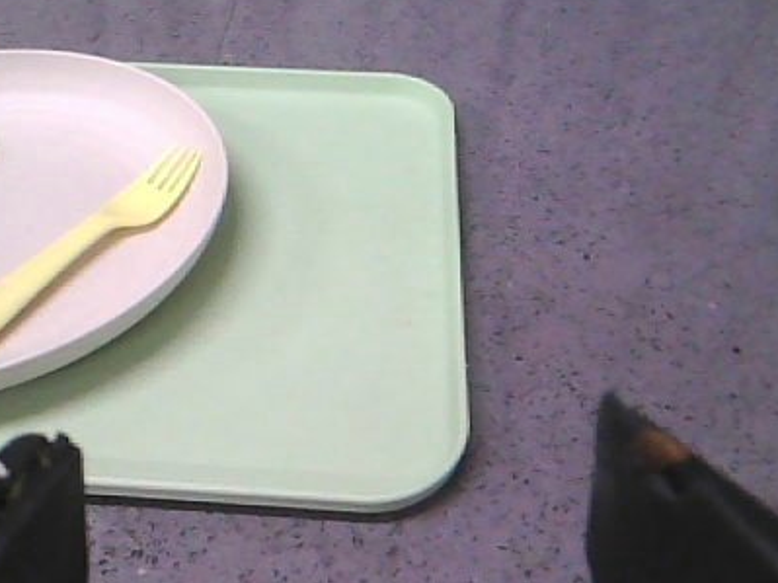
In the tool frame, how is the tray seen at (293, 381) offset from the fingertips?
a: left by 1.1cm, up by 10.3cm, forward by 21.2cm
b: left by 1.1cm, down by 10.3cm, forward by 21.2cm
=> b
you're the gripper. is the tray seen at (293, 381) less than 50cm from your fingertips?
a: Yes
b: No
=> a
